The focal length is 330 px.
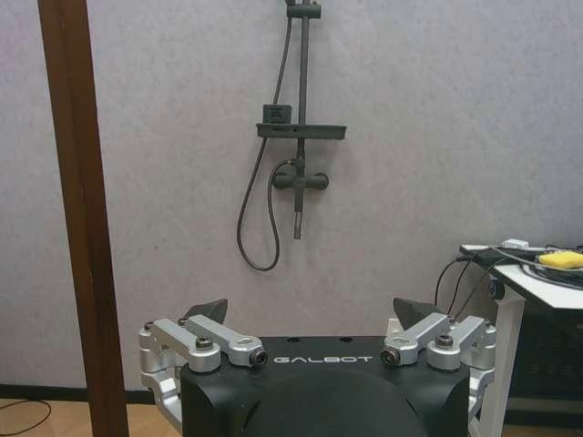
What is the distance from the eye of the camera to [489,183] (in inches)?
42.79

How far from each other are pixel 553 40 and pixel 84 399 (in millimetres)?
2084

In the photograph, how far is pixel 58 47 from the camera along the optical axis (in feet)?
1.217

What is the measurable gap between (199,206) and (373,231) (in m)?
0.607

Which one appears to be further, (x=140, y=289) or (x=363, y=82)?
(x=140, y=289)

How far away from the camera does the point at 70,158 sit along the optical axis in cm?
40.1

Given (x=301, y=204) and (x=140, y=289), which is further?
(x=140, y=289)

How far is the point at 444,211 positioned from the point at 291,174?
532 millimetres

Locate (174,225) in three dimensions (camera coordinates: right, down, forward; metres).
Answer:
(-0.392, 0.034, 1.180)

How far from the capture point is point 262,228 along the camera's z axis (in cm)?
116.2

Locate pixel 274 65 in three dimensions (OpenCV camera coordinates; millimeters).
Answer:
(-30, -477, 1041)

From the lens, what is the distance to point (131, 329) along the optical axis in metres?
1.277

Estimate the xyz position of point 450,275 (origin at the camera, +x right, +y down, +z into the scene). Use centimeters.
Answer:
(58.5, 21.0, 115.7)

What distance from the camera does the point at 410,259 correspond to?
3.776ft

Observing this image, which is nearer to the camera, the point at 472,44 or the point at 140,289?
the point at 472,44

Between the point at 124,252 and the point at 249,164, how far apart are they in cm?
57.2

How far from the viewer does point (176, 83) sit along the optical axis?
1066 millimetres

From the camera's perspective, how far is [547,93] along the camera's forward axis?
1.033 m

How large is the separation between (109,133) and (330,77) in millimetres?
755

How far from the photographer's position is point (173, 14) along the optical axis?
1019 millimetres

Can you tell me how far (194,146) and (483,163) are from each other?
95.6cm
